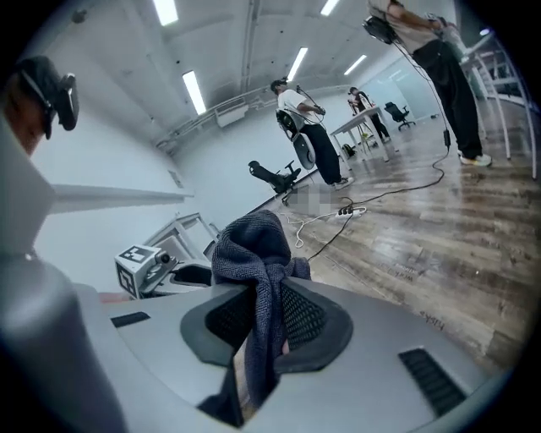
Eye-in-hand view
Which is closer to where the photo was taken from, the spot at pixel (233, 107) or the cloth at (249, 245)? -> cloth at (249, 245)
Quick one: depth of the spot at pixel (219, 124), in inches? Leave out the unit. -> 113.9
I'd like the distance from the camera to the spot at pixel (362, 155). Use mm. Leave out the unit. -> 2080
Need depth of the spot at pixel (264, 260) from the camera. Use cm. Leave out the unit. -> 10.1
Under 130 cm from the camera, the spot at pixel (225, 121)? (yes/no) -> No
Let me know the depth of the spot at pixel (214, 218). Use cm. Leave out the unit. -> 353.0
